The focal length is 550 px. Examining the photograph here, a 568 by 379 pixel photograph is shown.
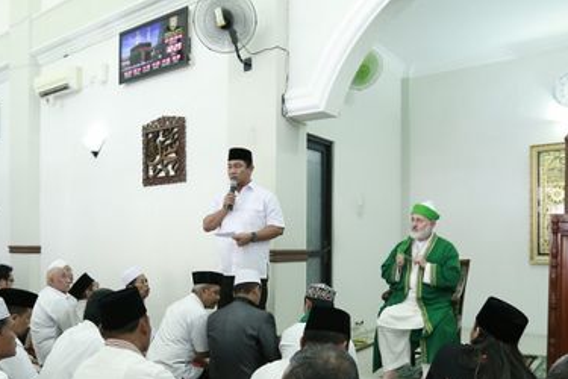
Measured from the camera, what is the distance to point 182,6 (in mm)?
5092

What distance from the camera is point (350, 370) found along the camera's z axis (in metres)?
1.20

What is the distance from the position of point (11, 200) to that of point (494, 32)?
592 cm

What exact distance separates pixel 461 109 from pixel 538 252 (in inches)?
78.0

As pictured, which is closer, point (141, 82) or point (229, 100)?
point (229, 100)

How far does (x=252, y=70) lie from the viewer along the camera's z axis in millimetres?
4331

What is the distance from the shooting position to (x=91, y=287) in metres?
4.56

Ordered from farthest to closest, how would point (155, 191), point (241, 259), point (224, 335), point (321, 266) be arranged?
point (321, 266), point (155, 191), point (241, 259), point (224, 335)

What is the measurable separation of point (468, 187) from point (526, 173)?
0.65 meters

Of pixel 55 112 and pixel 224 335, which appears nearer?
pixel 224 335

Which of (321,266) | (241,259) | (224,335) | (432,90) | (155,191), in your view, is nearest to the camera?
(224,335)

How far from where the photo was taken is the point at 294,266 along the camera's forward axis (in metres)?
4.35

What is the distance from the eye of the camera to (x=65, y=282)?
4.45 m

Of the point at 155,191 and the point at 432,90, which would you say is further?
the point at 432,90

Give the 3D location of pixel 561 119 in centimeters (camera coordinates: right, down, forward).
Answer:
(305, -74, 648)

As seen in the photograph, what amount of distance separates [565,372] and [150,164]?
167 inches

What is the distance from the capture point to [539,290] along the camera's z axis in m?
6.34

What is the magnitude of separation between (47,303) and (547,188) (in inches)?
212

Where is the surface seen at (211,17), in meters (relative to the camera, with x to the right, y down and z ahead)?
(-0.57, -1.28, 4.33)

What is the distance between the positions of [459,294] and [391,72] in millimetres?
3407

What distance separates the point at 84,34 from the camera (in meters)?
5.89

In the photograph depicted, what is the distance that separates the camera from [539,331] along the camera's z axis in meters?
6.43

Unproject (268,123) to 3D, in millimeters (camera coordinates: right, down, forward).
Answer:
(-125, -477, 4203)
